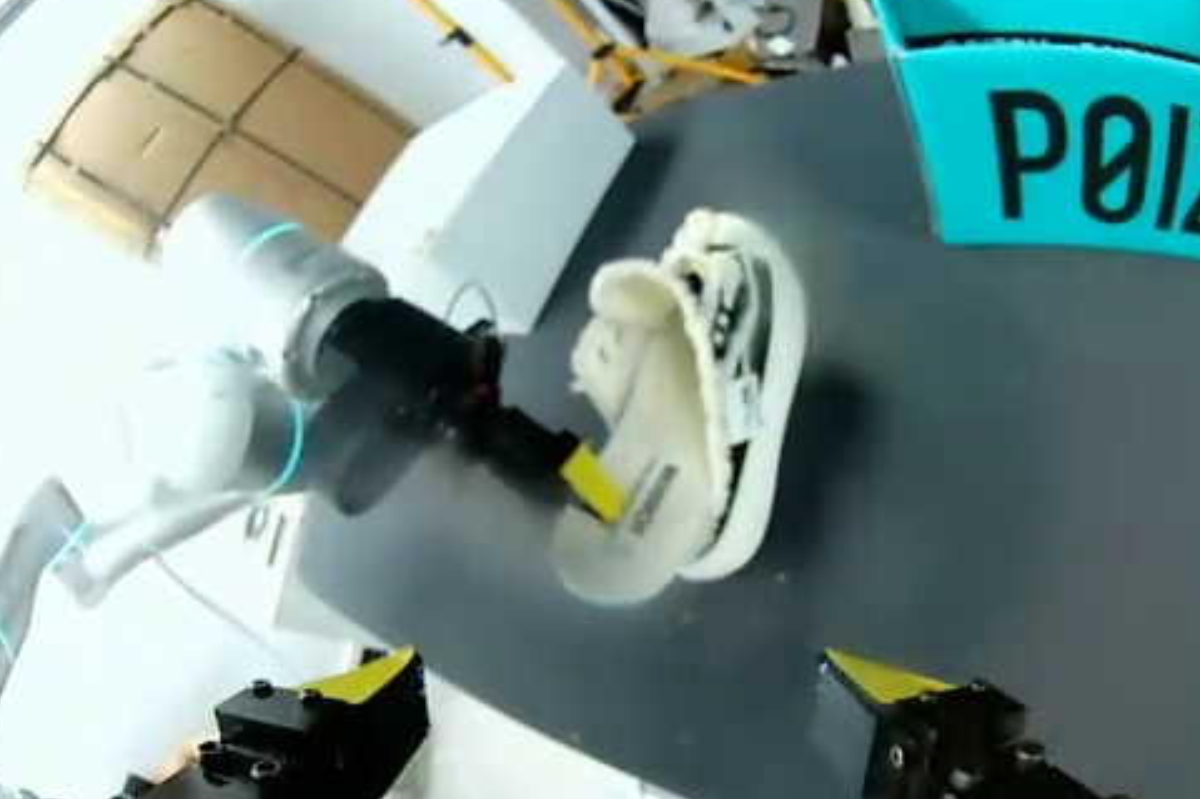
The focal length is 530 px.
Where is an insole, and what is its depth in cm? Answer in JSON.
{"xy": [610, 564], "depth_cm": 25.6}
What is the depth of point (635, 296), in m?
0.282
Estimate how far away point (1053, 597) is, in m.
0.201
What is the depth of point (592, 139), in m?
0.507
